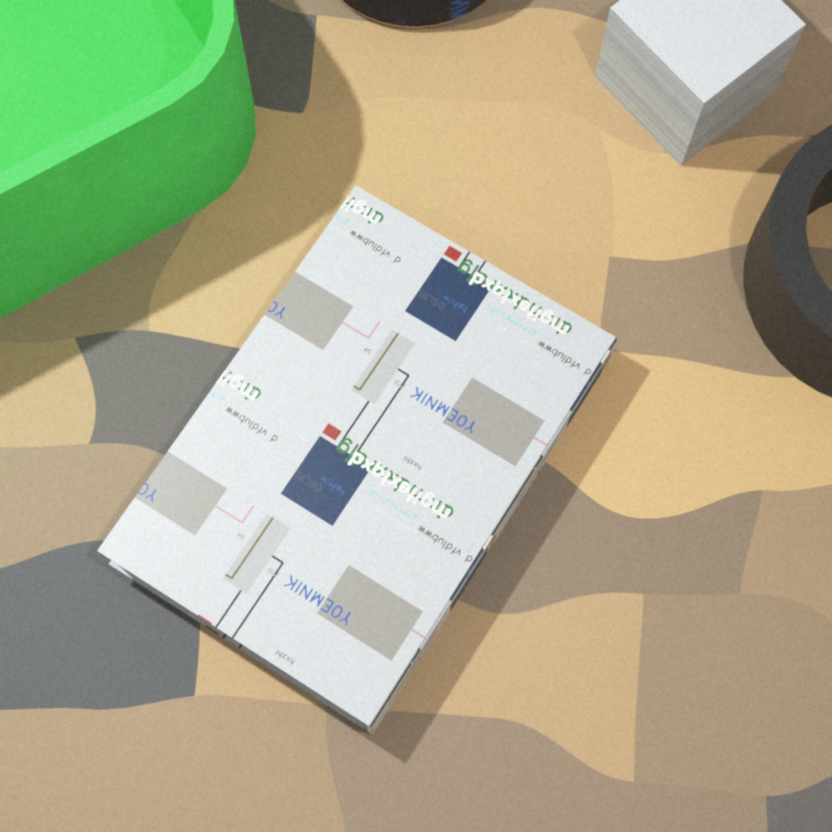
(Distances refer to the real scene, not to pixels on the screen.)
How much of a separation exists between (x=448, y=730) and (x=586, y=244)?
7.86 inches

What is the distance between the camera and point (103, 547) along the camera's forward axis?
1.882ft

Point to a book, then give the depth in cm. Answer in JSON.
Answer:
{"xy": [360, 457], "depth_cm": 58.4}

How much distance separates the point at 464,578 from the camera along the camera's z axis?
1.877 ft

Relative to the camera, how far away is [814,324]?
0.575 m

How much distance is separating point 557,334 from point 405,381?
60 mm

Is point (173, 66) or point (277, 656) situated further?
point (173, 66)

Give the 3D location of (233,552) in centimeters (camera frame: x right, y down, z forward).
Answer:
(-6.6, 4.9, 57.3)

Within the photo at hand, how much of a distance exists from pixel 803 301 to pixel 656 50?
0.111 m

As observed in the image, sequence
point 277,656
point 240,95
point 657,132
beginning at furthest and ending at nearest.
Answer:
1. point 657,132
2. point 240,95
3. point 277,656

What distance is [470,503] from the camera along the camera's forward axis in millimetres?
579

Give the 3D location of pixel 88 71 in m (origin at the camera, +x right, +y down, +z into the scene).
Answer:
(-0.134, -0.141, 0.654)

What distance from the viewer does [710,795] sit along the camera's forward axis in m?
0.572

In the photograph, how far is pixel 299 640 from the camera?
22.21 inches

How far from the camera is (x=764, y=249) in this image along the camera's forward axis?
0.594m

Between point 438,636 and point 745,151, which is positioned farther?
point 745,151

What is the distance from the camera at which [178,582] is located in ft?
1.870

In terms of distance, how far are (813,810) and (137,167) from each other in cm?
33.7
